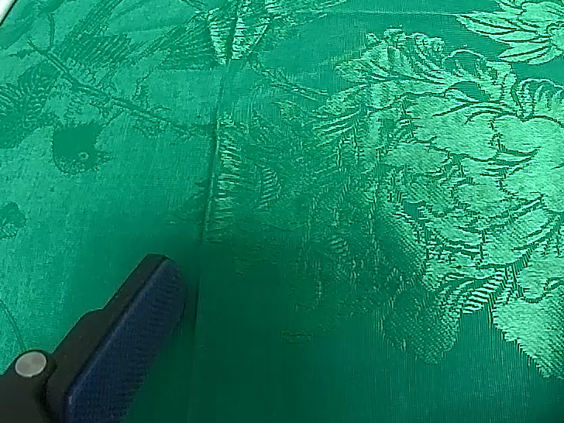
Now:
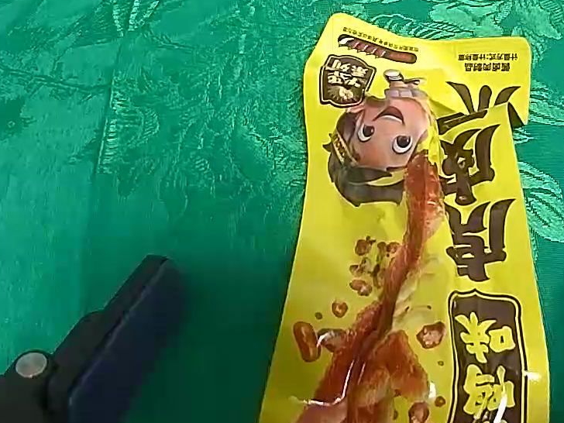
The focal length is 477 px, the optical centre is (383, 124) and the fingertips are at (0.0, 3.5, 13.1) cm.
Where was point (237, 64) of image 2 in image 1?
[372, 122]
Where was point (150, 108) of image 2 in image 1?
[268, 165]
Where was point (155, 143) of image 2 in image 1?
[277, 212]
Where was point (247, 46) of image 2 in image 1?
[382, 99]
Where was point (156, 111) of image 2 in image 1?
[275, 170]
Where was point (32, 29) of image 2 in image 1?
[106, 36]
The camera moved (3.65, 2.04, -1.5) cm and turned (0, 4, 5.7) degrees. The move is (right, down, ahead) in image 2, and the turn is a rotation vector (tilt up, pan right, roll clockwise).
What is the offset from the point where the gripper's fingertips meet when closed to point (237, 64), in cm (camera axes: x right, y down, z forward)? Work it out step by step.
Same point in image 1: (372, 122)
Lens distortion: small
Without the rotation = (372, 122) rotated by (0, -4, -5.7) degrees = (338, 125)
Parallax in x = 338 - 237 = 101 px
Pixels from centre = 338 - 383 = -45 px
Depth = (focal length * move right - pixels from centre * move ahead) / parallax = (477 * 3.65 - (-45) * (-1.5)) / 101 = (1741.05 - 67.5) / 101 = 1673.55 / 101 = 16.6 cm
Right of the camera ~ -5.2 cm
Down from the camera ~ -2.1 cm
From the fingertips = (right, down, depth) - fingertips = (-5.2, -2.1, 16.6) - (0.0, 3.5, 13.1) = (-5.2, -5.6, 3.5) cm
Would the fingertips close on that exact spot? no
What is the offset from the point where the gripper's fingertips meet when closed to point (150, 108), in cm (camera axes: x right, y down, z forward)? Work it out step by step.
Same point in image 1: (268, 165)
Lens distortion: too large to triangulate
Depth by eye ~ 14.4 cm
Right of the camera ~ -7.7 cm
Down from the camera ~ -0.5 cm
From the fingertips = (right, down, depth) - fingertips = (-7.7, -0.5, 14.4) - (0.0, 3.5, 13.1) = (-7.7, -4.0, 1.3) cm
Would the fingertips close on that exact spot? no
